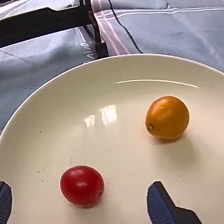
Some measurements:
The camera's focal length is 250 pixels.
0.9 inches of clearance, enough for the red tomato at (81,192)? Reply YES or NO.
NO.
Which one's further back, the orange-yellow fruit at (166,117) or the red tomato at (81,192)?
The orange-yellow fruit.
